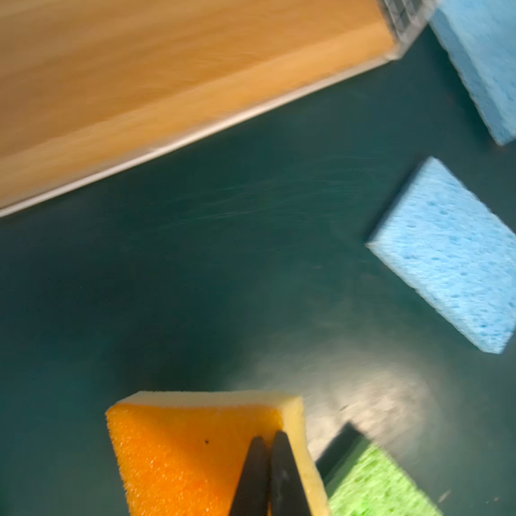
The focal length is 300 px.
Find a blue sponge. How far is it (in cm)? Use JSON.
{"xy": [441, 240], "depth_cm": 21.3}
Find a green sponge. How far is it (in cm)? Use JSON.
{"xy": [369, 487], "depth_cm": 19.3}
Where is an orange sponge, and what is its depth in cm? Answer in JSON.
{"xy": [181, 436], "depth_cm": 10.9}
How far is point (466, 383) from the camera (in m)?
0.227
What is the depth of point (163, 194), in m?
0.200
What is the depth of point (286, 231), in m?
0.212
